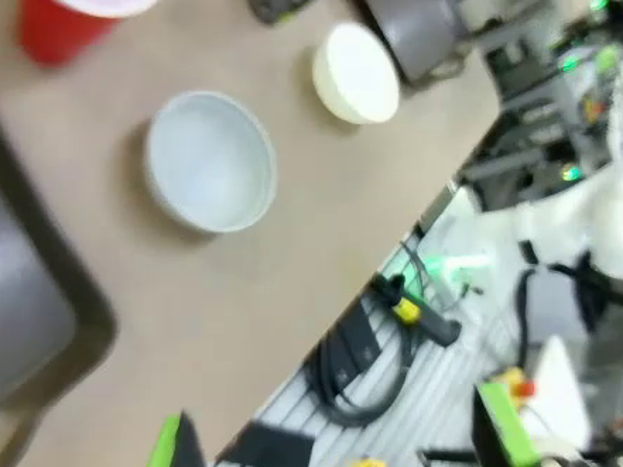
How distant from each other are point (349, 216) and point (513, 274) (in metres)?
0.429

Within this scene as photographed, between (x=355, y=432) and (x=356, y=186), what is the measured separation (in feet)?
1.191

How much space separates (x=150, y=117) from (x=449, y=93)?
1.600ft

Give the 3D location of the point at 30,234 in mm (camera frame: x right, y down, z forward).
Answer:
(-188, 2, 308)

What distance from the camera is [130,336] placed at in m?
0.359

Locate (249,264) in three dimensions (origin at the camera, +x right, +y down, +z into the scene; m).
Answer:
(-0.054, 0.027, 0.443)

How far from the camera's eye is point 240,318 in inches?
16.92

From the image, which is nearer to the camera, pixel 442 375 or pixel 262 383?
pixel 262 383

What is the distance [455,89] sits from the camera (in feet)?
2.426

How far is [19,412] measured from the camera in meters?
0.279

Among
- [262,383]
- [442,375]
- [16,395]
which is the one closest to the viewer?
[16,395]

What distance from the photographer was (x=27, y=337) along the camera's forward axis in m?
0.300

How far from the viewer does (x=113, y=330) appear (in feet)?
1.041

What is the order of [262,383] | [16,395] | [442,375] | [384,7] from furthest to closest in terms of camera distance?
[442,375]
[384,7]
[262,383]
[16,395]

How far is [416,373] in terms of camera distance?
2.641ft

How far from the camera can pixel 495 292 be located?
36.09 inches

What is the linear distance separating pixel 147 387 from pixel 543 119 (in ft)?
7.052

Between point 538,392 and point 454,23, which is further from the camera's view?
point 538,392

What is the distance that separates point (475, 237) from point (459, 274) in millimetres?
69

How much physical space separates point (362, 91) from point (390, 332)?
1.296 ft

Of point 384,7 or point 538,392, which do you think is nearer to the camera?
point 384,7

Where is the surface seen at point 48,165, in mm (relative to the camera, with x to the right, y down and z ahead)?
(-188, -47, 331)

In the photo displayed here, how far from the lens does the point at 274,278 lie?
1.514ft
